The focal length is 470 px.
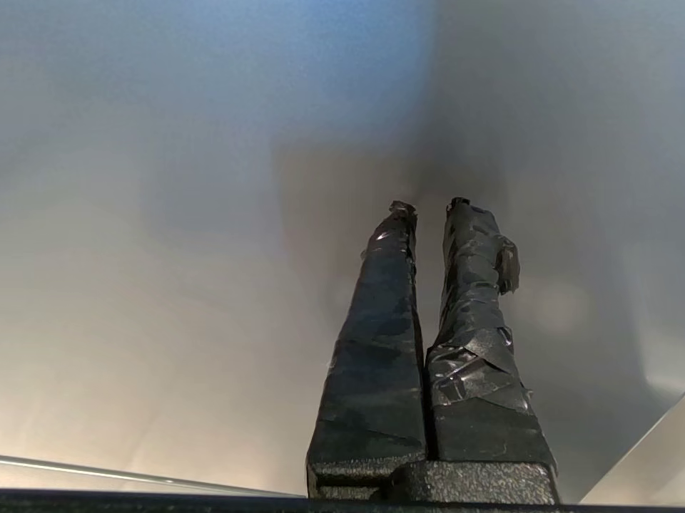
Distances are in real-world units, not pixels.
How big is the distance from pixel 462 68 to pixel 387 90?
0.058ft

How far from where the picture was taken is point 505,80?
0.340ft

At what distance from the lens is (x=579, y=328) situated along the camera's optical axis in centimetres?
15.9

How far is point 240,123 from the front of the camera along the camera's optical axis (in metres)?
0.121

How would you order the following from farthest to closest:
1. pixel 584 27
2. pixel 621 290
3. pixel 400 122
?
pixel 621 290, pixel 400 122, pixel 584 27

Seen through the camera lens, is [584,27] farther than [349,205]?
No

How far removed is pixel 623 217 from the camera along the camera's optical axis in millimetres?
124

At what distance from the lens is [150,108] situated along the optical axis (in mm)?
122

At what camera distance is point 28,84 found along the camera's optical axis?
123 millimetres

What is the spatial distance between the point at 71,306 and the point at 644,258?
0.680 ft

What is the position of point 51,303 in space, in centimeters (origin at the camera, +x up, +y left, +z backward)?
(-1.9, 11.7, -19.2)

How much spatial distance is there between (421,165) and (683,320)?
10.9 cm

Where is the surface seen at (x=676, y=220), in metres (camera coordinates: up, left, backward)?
(0.010, -0.092, -0.123)

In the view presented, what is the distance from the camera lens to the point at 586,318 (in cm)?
15.5

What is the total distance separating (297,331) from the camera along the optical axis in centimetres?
18.2

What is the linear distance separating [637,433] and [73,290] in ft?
0.830

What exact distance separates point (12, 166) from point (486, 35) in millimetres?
137

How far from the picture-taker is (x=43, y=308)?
7.68 inches

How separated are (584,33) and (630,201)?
0.162 ft

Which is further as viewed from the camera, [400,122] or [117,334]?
[117,334]

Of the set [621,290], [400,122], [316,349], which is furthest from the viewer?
[316,349]

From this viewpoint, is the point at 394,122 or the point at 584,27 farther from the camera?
the point at 394,122

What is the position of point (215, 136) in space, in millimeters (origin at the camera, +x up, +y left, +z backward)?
(32, 33, -125)
